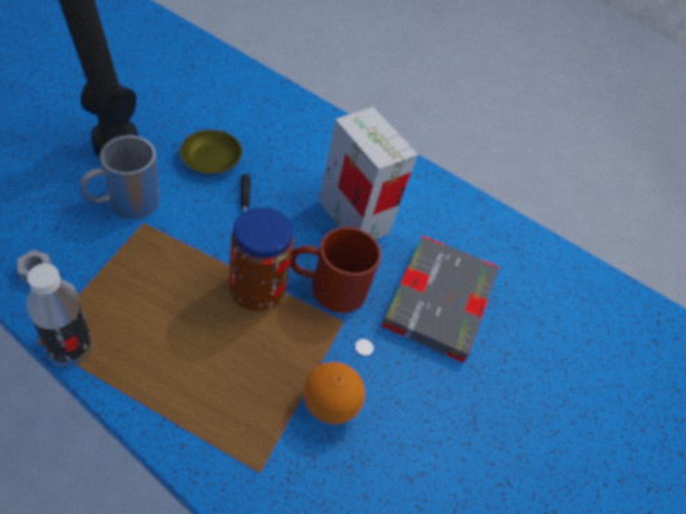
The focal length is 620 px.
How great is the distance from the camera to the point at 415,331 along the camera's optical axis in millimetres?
796

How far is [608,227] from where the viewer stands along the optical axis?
2.198m

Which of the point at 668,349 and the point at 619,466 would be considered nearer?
the point at 619,466

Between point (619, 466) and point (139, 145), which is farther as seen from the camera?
point (139, 145)

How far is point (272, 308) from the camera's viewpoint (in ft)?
2.628

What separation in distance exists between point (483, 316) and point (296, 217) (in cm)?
28.8

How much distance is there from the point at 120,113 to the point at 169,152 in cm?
11.4

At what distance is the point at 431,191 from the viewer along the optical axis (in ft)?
3.213

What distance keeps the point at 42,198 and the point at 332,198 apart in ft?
1.373

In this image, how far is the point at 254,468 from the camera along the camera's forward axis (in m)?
0.674

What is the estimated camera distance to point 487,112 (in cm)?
247.4

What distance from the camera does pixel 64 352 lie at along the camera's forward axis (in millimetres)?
672

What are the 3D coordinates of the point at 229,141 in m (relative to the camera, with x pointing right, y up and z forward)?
(-0.178, 0.182, 0.959)

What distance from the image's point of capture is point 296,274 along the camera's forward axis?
2.763 feet

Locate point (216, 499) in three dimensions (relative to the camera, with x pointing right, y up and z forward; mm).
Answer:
(-135, -258, 648)

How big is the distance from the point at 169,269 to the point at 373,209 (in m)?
0.282

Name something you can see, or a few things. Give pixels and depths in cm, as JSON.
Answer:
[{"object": "box", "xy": [366, 173], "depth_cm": 79.2}, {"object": "bottle", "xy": [57, 316], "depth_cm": 61.9}, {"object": "mug", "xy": [344, 257], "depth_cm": 83.9}]
